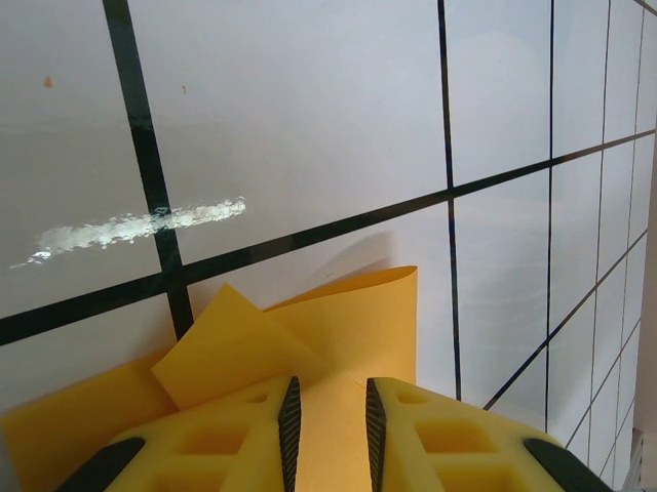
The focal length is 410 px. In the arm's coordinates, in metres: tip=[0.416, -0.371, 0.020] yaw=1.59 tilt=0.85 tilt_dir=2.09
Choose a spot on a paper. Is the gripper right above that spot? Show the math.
Paper: at (349, 318)
Going straight down, the gripper lands at: (306, 384)
Error right in the image ≈ 0.014 m
Error up in the image ≈ 0.015 m
Image right, in the arm's axes = (cos(yaw), sin(yaw)) = (cos(1.59), sin(1.59)) = (-0.019, 1.000)
Image up, in the arm's axes = (-sin(yaw), cos(yaw)) = (-1.000, -0.019)
Move = error right × image right + error up × image up = 0.014 × (-0.019, 1.000) + 0.015 × (-1.000, -0.019) = (-0.015, 0.014) m
Goal = tip + move = (0.416, -0.371) + (-0.015, 0.014) = (0.401, -0.357) m
Distance to move = √((-0.015)² + 0.014²) = 0.021 m
Lined up (within 0.02 m)? 0.021 ≥ 0.02, so no
